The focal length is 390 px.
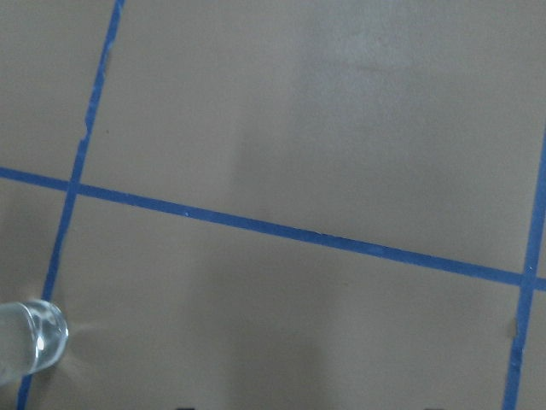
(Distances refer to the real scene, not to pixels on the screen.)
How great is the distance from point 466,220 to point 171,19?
1.053ft

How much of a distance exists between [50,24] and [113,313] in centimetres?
28.8

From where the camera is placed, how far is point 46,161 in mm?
375

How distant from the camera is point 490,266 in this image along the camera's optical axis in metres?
0.320

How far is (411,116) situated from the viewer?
33.9 centimetres

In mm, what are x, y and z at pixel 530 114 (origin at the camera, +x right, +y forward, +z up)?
(213, 328, 74)

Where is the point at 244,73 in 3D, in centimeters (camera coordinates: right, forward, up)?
(-2.7, 36.0, 11.9)

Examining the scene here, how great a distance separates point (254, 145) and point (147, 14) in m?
0.168

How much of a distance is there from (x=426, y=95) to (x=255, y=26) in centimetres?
16.5

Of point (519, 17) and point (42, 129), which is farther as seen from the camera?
point (42, 129)

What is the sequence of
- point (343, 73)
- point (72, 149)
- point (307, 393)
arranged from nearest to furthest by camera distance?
point (307, 393), point (343, 73), point (72, 149)

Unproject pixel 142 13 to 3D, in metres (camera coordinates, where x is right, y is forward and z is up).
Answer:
(-0.127, 0.378, 0.182)

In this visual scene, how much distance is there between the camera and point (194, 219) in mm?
352

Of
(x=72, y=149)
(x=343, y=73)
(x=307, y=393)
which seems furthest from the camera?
(x=72, y=149)

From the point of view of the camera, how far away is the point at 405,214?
332 millimetres

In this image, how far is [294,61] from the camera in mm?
355

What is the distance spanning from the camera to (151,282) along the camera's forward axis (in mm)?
351

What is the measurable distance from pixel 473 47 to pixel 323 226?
0.201 meters

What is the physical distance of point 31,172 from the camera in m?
0.375

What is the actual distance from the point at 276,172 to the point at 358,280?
0.381 feet

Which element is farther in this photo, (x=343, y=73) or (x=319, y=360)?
(x=343, y=73)

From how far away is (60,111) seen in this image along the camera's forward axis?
378mm

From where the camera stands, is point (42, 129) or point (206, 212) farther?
point (42, 129)
